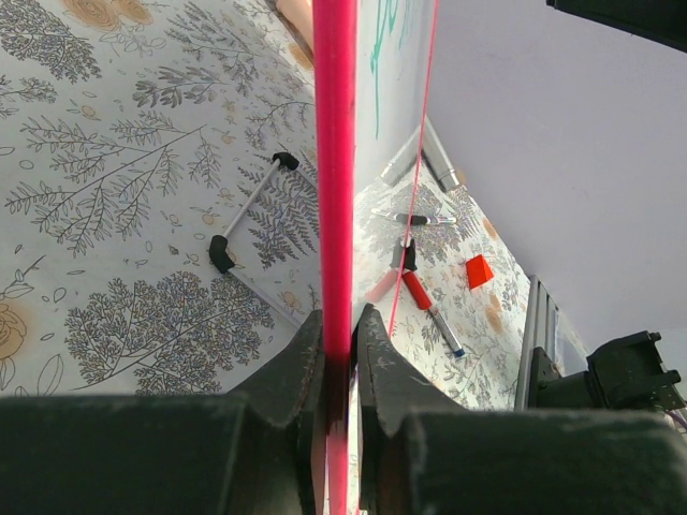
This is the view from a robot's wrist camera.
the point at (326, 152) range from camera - 8 cm
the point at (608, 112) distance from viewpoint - 69 cm
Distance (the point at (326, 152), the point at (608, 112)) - 76 cm
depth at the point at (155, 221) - 28 cm
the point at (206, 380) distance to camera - 26 cm
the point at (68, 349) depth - 21 cm
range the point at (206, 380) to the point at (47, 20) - 25 cm
